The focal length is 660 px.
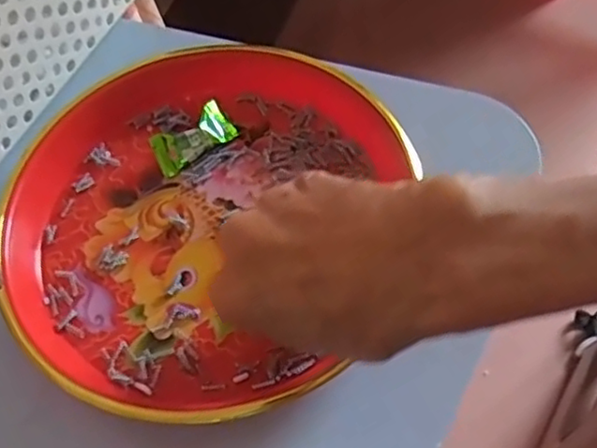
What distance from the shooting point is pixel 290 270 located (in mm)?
237

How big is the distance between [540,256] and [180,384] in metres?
0.189

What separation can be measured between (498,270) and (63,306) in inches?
9.22

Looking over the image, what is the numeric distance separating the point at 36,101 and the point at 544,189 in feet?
1.038

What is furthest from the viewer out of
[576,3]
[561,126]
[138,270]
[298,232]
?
[561,126]

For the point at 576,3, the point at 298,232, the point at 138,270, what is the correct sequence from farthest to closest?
the point at 576,3 → the point at 138,270 → the point at 298,232

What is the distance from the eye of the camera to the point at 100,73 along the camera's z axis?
44.4cm

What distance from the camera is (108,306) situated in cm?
34.6

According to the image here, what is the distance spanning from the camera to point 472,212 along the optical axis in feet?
0.690

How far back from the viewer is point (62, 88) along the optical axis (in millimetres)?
424

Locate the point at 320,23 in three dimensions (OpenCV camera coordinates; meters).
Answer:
(0.063, -0.563, 1.857)

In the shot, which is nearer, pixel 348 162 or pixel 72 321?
pixel 72 321

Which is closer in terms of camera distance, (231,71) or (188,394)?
(188,394)

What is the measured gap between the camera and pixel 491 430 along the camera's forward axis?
985 mm

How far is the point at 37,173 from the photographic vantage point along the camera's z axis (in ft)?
1.281

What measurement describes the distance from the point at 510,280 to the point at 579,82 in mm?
1589

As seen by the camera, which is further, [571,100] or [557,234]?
[571,100]

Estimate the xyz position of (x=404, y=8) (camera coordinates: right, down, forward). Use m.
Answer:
(0.290, -0.590, 1.811)

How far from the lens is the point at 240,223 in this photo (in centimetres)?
26.0

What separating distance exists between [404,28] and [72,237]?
162.6 cm

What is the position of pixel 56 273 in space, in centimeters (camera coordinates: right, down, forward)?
(-13.1, 2.7, 35.6)

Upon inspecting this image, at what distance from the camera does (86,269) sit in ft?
1.171

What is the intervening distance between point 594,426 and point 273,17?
4.656 feet
